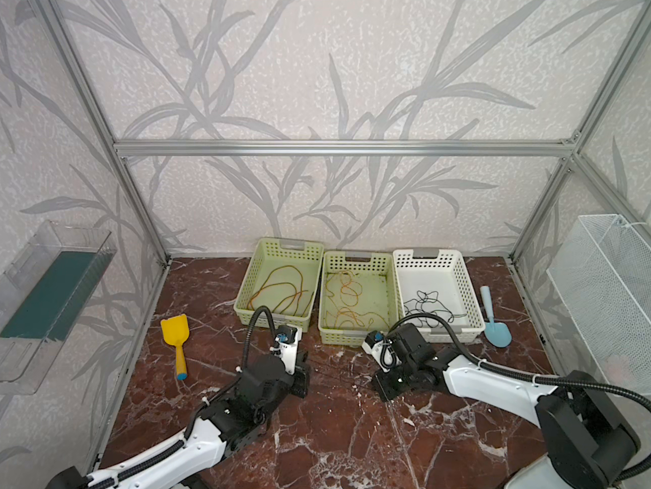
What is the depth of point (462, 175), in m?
1.064
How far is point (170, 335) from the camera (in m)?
1.020
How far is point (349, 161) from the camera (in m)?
1.027
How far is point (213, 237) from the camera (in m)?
1.227
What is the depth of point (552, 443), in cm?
47.6
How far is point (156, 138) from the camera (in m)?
0.964
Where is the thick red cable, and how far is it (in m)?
(250, 304), 1.096 m
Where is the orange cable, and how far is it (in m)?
(344, 291), 1.141 m
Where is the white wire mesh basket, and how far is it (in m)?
(634, 341), 0.787 m
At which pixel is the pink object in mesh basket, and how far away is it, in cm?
(618, 368), 74.3 cm
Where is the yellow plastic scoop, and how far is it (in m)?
(176, 329), 1.042 m
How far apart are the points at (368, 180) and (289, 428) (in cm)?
70.4
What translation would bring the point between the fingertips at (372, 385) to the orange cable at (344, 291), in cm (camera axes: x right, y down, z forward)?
-5.5, -22.9, 23.9
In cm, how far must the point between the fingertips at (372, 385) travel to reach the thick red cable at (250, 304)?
43.2
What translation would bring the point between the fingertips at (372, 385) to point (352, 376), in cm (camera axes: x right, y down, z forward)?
-4.4, -0.7, 6.4
